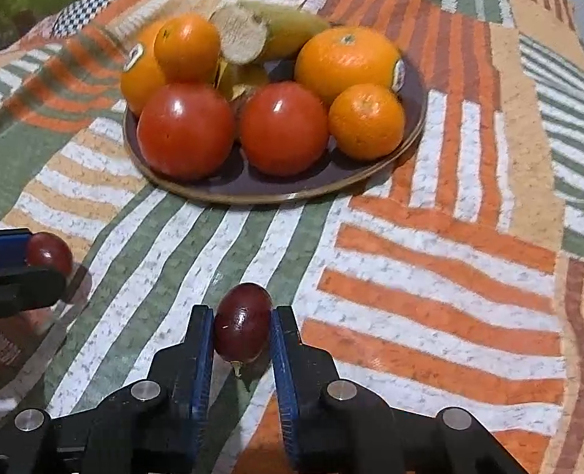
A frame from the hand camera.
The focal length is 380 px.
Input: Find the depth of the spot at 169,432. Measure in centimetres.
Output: 7 cm
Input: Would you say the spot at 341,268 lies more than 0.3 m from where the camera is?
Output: nope
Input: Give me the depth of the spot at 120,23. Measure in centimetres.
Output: 29 cm
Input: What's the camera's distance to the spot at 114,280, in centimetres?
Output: 16 cm
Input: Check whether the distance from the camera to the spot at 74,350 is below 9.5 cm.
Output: nope
